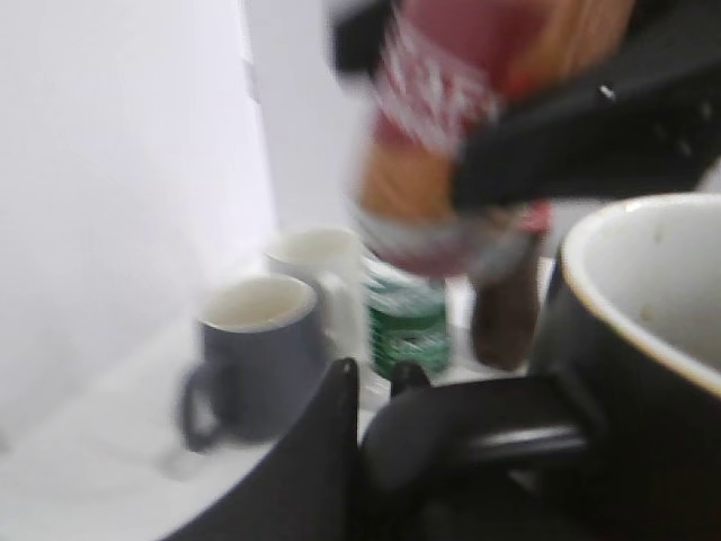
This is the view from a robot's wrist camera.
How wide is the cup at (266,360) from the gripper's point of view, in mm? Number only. 93
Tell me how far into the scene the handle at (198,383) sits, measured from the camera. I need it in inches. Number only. 13.1
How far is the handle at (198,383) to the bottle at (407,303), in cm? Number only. 13.8
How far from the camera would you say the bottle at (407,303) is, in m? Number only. 0.361
